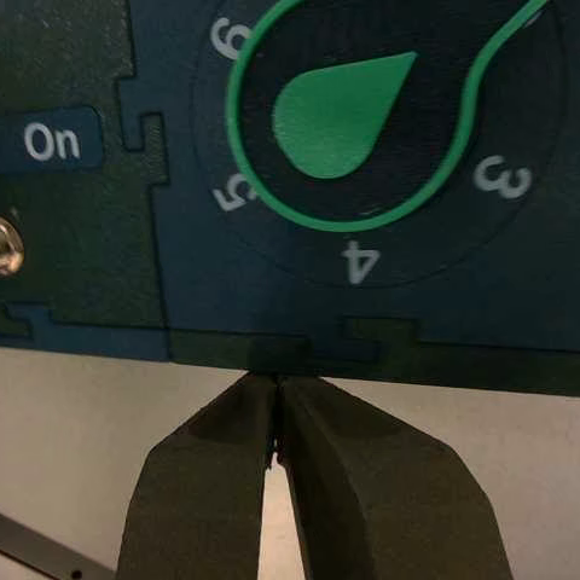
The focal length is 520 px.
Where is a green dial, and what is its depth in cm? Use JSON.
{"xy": [338, 111], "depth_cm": 10.1}
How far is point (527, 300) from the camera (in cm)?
10.2
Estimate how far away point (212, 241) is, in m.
0.120
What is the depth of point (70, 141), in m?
0.124
